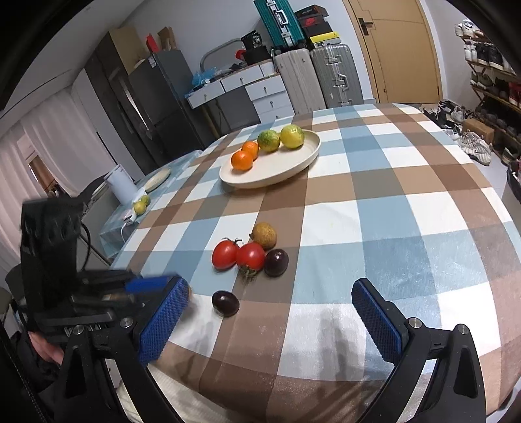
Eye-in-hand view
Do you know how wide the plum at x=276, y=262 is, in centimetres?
2.2 centimetres
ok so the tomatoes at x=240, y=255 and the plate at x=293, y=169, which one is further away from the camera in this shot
the plate
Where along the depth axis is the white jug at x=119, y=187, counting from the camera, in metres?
0.884 metres
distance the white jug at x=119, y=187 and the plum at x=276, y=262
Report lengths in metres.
1.135 metres
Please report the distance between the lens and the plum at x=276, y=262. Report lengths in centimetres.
17.8 centimetres
